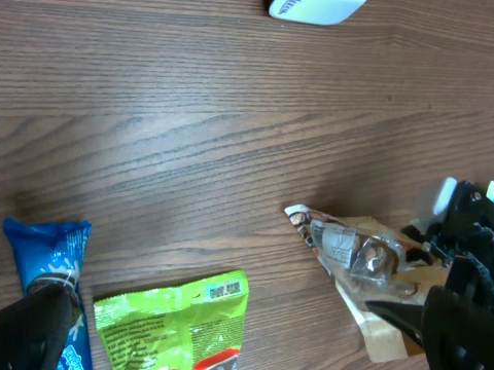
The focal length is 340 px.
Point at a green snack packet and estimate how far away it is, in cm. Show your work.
Position in the image: (170, 328)
Edge pixels: (104, 347), (244, 318)
Apparent span = √((244 − 104)² + (347 − 318)²) = 143 px
Actual span ≈ 13.3 cm
Distance = focal length × actual span / apparent span = 340 × 13.3 / 143 = 31.6 cm
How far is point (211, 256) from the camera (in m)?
0.330
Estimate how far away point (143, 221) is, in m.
0.304
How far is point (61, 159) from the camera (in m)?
0.277
